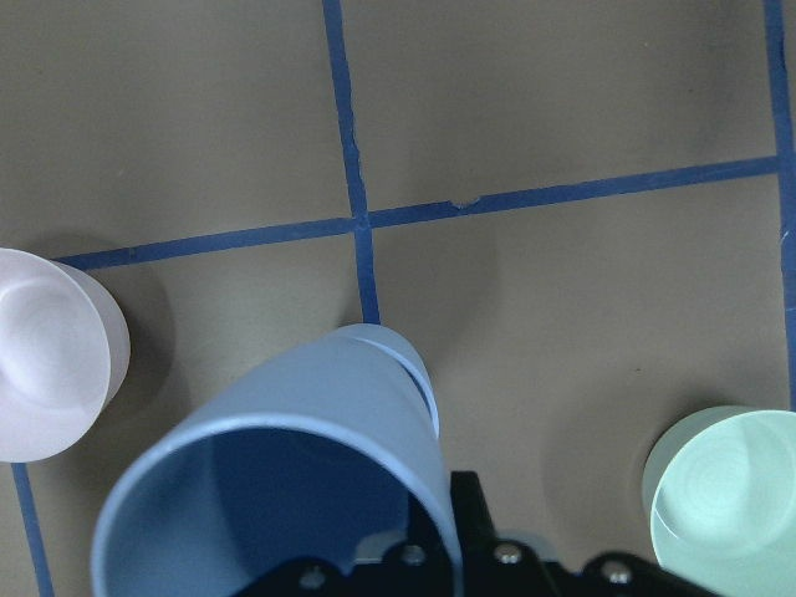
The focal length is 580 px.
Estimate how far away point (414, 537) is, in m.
0.121
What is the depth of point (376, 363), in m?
0.211
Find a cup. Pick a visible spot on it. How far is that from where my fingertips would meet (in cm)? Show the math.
Where the fingertips would meet: pixel (443, 508), depth ≈ 16.0 cm
Cup: pixel (65, 338), depth ≈ 34.5 cm
Ahead = object depth - fingertip depth = 34.5 - 16.0 = 18.5 cm
Right of the fingertips ≈ -21.2 cm
Down from the fingertips ≈ -3.5 cm
Distance = √(ahead² + right² + down²) = √(18.5² + (-21.2)² + (-3.5)²) = 28.4 cm
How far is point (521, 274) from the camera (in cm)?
33.8
